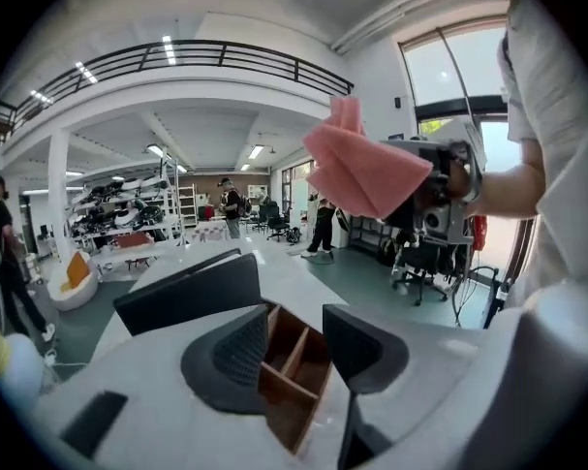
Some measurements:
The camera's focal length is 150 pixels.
(1) How much further from the camera does the surface at (216, 229) appear to be than the surface at (280, 324) in m? A rough figure will do. Digits only.
Solution: 2.5
(2) Tell me the distance from the viewpoint to the surface at (418, 303). In m, please. A rough figure will do. Digits only.
Solution: 1.2
(3) Please compute the straight-line distance between the surface at (280, 324) and the surface at (170, 225). In m, please. A rough figure will do. Digits only.
Solution: 2.2
(4) Is the surface at (287, 229) more in the foreground than the surface at (256, 104)?
Solution: no
(5) What's the depth to the surface at (325, 274) in m? A rough figure will do. Digits only.
Solution: 2.0
(6) what is distance of the surface at (170, 225) to the camera
In m, please. A rough figure will do. Digits only.
Solution: 1.6
